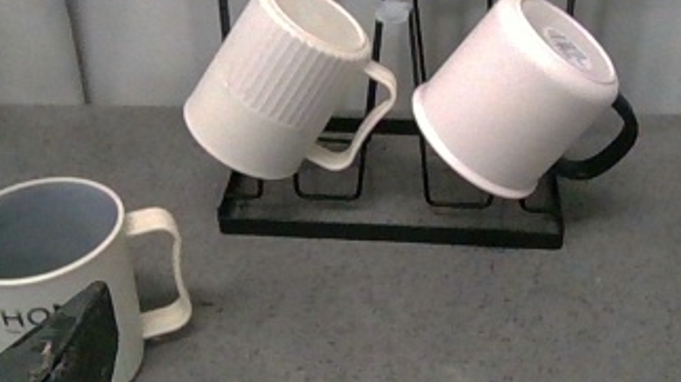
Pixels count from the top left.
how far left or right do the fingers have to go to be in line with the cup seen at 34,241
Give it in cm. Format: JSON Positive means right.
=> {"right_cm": -18.9}
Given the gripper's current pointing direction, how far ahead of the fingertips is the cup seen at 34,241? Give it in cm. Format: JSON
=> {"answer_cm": 27.3}
